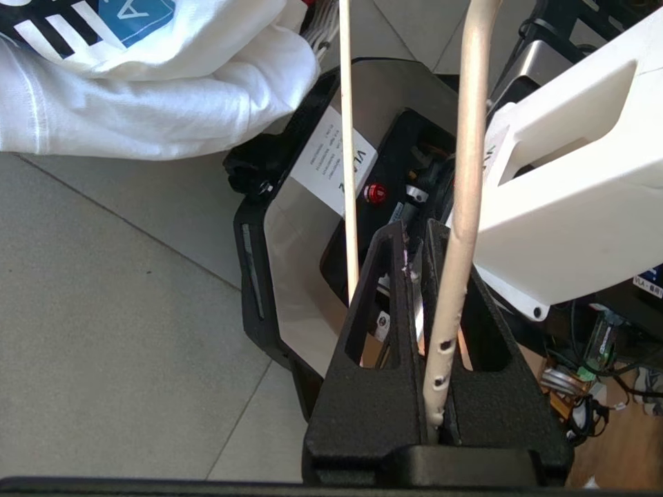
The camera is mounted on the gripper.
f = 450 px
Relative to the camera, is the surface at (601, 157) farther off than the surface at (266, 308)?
no
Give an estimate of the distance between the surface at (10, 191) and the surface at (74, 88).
approximately 340 mm
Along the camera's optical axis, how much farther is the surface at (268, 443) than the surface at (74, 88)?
approximately 500 mm
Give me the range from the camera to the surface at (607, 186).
approximately 241 mm
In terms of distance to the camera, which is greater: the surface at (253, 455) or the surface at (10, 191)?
the surface at (253, 455)
